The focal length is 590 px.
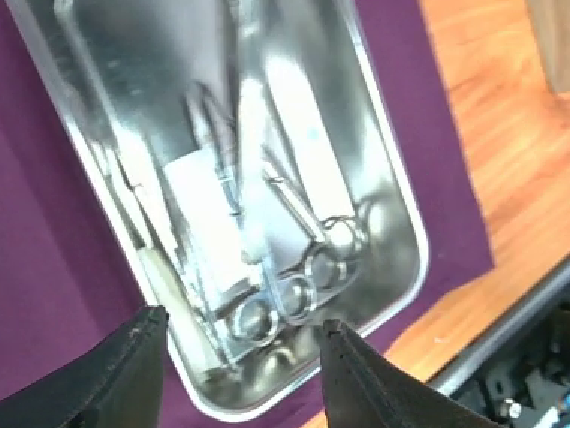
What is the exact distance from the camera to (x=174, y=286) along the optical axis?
0.911 ft

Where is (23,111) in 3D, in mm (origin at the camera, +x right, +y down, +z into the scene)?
(-112, -44, 245)

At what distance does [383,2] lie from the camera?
374 millimetres

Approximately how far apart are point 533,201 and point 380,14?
19.9 cm

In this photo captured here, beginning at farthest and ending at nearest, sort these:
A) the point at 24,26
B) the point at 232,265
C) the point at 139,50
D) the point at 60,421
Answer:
the point at 232,265
the point at 139,50
the point at 24,26
the point at 60,421

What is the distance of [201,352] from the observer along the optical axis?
28.5cm

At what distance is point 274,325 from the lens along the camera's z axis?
0.311m

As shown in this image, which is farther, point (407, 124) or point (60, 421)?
point (407, 124)

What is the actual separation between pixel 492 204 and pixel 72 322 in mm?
311

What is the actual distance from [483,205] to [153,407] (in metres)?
0.351

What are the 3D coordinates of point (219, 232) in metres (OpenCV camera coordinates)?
(-0.034, 0.010, 0.295)

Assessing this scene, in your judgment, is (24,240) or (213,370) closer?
(24,240)

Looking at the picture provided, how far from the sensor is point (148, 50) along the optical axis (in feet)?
0.920

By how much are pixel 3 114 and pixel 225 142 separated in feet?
0.351

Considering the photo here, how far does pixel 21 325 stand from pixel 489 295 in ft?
1.065

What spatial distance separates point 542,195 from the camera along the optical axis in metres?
0.474

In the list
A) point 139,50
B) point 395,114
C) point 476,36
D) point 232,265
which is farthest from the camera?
point 476,36

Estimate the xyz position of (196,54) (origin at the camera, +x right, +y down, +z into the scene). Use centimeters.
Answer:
(-4.5, -7.9, 29.6)

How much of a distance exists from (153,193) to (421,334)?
210 millimetres

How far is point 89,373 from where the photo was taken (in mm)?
96

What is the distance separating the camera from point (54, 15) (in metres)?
0.255

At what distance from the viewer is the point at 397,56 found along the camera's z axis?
37.9 centimetres

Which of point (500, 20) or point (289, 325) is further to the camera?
point (500, 20)
